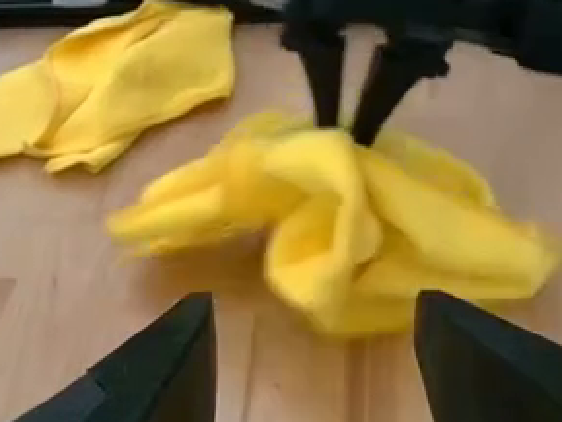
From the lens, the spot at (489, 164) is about 40.8cm away.
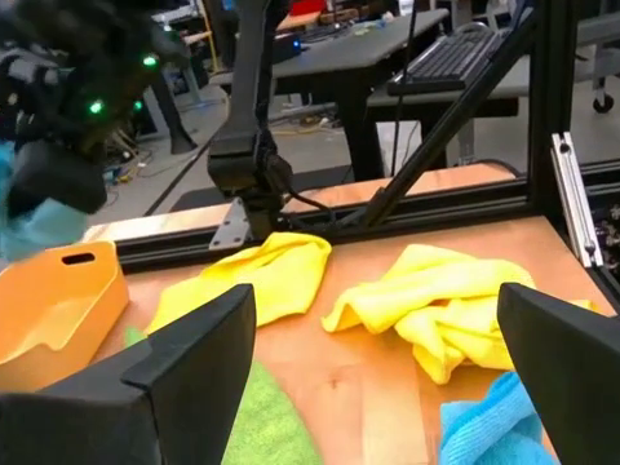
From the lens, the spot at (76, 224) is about 34.1cm away.
